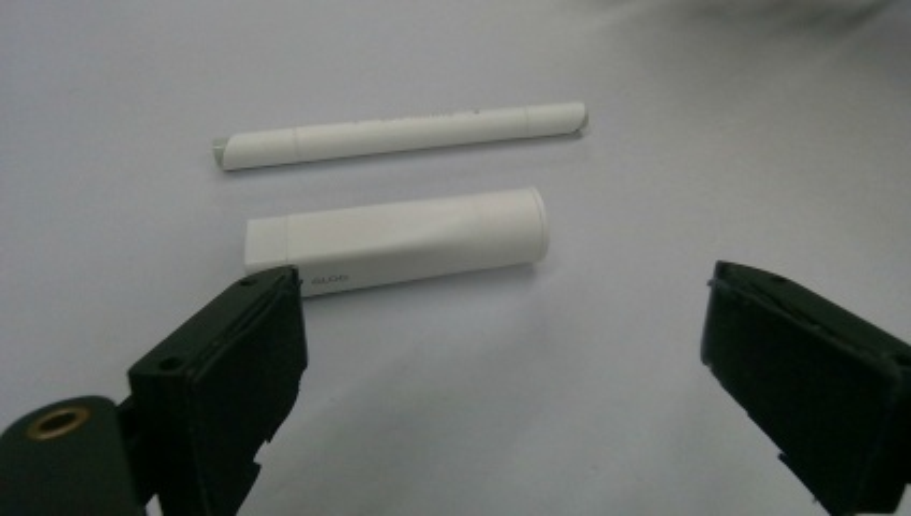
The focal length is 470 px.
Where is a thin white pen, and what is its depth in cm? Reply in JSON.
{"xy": [398, 134], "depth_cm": 17.7}
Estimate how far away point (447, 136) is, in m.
0.181
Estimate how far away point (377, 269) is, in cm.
13.5
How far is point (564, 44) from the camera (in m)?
0.242
